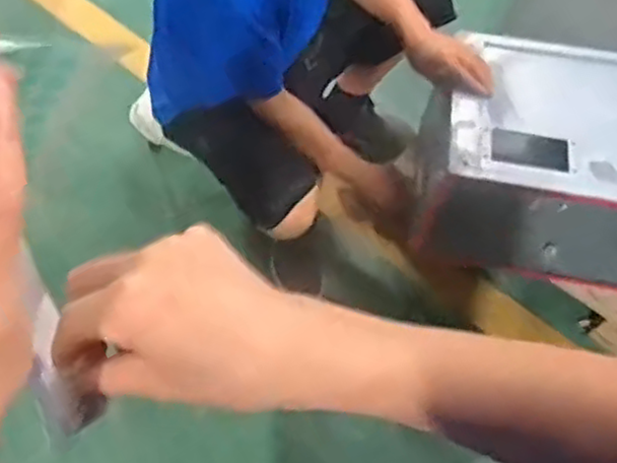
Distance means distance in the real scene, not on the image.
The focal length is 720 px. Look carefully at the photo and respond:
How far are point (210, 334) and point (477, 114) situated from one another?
39.79 inches

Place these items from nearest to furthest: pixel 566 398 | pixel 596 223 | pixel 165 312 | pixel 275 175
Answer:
pixel 165 312 < pixel 566 398 < pixel 275 175 < pixel 596 223

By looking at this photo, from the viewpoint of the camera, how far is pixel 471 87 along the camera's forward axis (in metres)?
1.251

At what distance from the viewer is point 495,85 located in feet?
4.146

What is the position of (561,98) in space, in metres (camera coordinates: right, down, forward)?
(0.422, -0.232, 1.287)

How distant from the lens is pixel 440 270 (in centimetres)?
153.2

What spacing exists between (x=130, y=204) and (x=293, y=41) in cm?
63.5

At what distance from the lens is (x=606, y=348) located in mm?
1512

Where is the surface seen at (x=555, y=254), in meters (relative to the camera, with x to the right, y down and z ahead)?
(0.465, 0.037, 1.483)

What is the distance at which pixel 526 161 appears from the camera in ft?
4.005

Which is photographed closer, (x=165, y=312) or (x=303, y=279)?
(x=165, y=312)

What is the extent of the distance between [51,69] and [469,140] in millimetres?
981

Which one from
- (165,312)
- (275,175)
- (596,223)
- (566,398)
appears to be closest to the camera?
(165,312)

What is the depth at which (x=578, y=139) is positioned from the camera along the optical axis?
128.8 centimetres

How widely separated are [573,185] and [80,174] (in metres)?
1.046

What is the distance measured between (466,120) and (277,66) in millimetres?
323

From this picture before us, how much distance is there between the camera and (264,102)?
1280 millimetres

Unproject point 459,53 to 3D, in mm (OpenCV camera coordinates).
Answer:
(252, -311, 1268)

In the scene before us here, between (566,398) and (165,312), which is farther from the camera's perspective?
(566,398)

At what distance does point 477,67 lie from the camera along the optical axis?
1.272m

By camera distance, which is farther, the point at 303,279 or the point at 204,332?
the point at 303,279

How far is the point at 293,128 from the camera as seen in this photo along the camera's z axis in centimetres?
133.0

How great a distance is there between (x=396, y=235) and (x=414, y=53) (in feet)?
1.494
